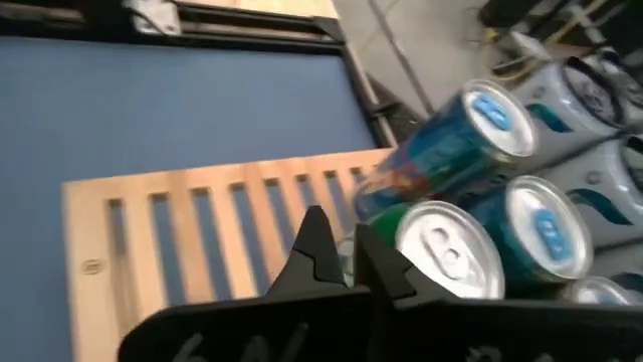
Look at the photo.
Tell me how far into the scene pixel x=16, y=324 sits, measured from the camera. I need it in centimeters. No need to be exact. 27
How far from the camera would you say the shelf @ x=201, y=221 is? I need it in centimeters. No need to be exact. 23
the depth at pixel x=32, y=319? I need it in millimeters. 280
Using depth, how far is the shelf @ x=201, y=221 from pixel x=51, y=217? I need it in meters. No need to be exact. 0.20
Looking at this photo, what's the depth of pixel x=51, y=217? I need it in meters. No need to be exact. 0.32
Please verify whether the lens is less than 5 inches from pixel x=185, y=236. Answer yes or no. no
